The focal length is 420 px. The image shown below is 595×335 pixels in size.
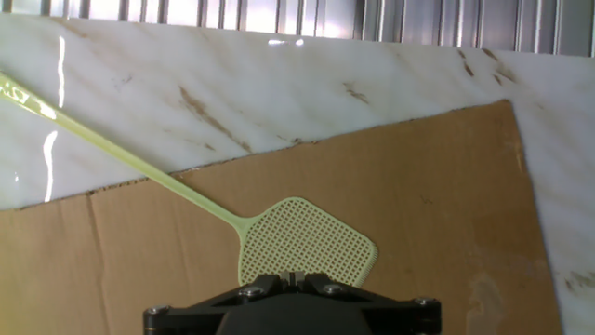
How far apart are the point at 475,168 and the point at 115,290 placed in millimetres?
379

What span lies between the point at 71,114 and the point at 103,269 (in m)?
0.159

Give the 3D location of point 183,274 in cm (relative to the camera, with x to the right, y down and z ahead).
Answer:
(-11.7, 11.0, 42.0)

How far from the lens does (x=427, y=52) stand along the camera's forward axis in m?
0.428

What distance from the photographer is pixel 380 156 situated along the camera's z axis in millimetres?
423

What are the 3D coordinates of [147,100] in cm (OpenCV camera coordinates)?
(-15.6, -6.5, 42.8)

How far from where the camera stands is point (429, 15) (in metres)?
0.431

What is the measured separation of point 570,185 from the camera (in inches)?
16.72

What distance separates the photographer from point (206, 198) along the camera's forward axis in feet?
1.382

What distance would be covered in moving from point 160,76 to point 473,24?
32.3 cm

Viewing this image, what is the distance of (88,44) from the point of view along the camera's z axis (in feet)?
1.405

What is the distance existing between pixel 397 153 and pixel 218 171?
0.182 metres

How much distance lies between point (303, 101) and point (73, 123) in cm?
23.2

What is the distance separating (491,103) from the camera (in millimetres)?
425

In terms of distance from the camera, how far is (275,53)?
0.429 meters

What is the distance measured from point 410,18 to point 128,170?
32.6 cm

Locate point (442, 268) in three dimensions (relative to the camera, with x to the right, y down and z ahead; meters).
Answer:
(0.141, 0.104, 0.418)

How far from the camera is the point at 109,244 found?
421mm
